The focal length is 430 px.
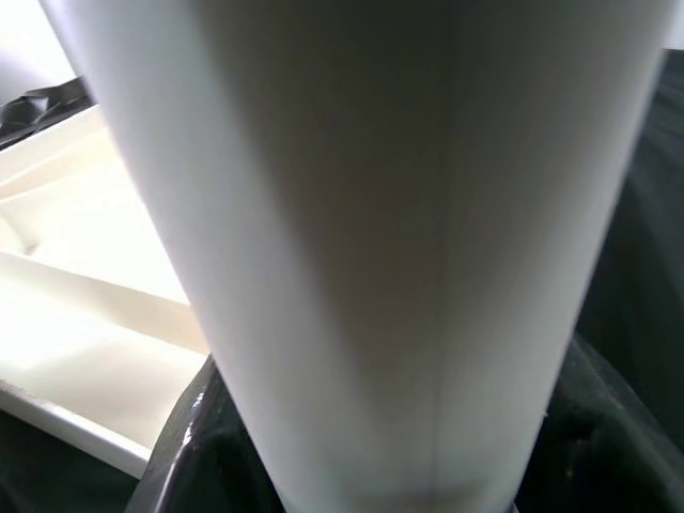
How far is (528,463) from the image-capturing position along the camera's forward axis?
63mm

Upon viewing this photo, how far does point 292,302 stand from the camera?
1.93 inches

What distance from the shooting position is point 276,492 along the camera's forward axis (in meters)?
0.063

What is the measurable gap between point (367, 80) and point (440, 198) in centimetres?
1.3

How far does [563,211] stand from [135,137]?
4.9 centimetres

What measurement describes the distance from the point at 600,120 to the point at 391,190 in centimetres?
2.4

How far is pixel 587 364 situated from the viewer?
0.062 meters

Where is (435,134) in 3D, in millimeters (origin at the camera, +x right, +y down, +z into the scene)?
(9, -11, 40)

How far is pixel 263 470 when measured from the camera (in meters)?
0.062

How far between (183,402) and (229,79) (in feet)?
0.159

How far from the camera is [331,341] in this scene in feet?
0.167

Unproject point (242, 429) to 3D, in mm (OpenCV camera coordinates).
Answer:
(-14, 24, 60)

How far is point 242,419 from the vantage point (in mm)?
60

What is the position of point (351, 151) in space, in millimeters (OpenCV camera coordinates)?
(1, -9, 40)

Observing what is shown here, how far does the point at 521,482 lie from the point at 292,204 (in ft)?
0.176

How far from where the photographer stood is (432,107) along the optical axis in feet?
0.126

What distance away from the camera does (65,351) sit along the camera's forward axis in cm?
21.7
